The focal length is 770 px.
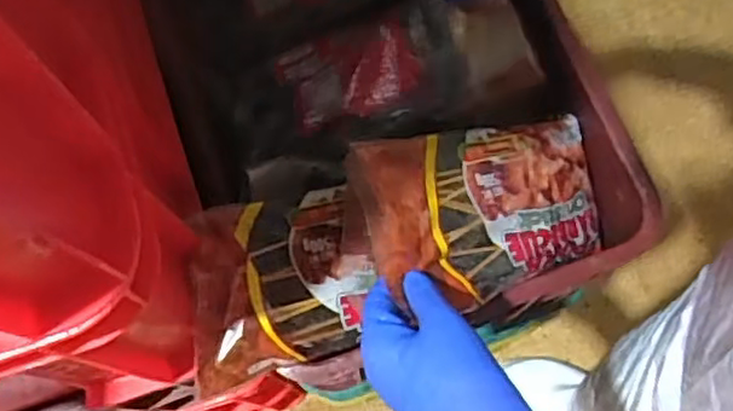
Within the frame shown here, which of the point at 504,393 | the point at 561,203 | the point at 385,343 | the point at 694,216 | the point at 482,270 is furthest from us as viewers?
the point at 694,216

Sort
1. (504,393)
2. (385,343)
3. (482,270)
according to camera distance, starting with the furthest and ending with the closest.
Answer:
1. (482,270)
2. (385,343)
3. (504,393)

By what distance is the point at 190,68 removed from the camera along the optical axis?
0.821 metres

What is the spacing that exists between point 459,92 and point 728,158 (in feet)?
3.244

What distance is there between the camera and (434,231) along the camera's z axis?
0.551 m

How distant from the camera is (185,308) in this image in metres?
0.539

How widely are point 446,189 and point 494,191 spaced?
48 mm

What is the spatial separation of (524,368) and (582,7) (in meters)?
0.726

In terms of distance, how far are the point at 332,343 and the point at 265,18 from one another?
38.4cm

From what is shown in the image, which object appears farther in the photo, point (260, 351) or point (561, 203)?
point (561, 203)

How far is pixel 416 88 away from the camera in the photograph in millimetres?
675

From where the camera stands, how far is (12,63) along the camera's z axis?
284 millimetres

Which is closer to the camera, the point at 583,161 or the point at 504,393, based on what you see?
the point at 504,393

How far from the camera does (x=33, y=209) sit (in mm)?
303

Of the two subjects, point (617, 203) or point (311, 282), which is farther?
point (617, 203)

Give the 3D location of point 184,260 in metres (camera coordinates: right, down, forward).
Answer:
(-0.129, 0.039, 0.544)

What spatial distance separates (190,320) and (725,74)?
1.320 m

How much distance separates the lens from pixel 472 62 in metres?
0.684

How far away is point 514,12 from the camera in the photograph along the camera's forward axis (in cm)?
69.0

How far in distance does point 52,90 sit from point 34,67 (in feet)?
0.062

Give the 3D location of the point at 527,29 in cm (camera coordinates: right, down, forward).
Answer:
(14.6, -15.9, 69.6)

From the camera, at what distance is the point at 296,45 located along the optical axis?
854 mm

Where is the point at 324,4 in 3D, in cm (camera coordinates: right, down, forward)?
(-4.6, -22.0, 83.8)
